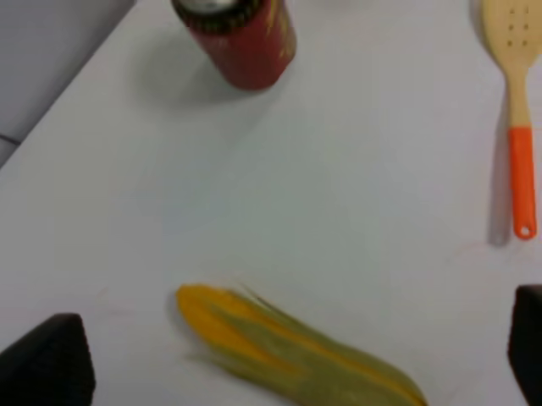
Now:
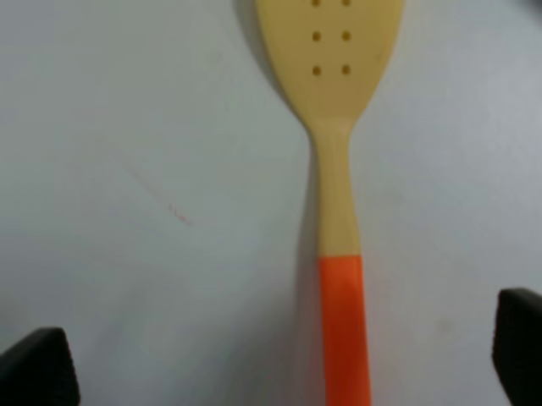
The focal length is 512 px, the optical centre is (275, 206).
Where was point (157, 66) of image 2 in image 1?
[424, 78]
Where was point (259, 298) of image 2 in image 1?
[473, 176]
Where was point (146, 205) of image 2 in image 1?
[419, 136]
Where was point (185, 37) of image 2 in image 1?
[437, 65]
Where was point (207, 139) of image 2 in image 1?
[447, 107]
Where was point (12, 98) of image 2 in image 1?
[362, 93]
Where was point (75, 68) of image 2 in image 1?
[389, 80]
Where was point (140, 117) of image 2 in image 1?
[416, 99]
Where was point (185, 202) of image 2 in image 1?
[437, 134]
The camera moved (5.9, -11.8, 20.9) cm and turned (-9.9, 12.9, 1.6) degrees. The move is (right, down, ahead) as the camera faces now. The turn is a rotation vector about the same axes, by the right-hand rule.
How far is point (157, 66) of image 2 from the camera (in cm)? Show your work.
Match in image 1: (424, 78)
Lens distortion: small
With the camera's turn undone = (424, 78) rotated by (9.9, -12.9, -1.6) degrees = (305, -17)
Parallax in x = 305 - 157 = 148 px
Pixels from centre = 305 - 275 = 30 px
Depth = (focal length * move right - pixels from centre * move ahead) / parallax = (512 * 5.9 - 30 * 20.9) / 148 = (3020.8 - 627) / 148 = 2393.8 / 148 = 16.2 cm
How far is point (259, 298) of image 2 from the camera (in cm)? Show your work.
Match in image 1: (473, 176)
Lens distortion: small
With the camera's turn undone = (473, 176) rotated by (9.9, -12.9, -1.6) degrees = (350, 86)
Parallax in y = 86 - 298 = -212 px
Pixels from centre = 86 - 206 = -120 px
Depth = (focal length * move down - pixels from centre * move ahead) / parallax = (512 * (-11.8) - (-120) * 20.9) / (-212) = (-6041.6 - (-2508)) / (-212) = -3533.6 / (-212) = 16.7 cm
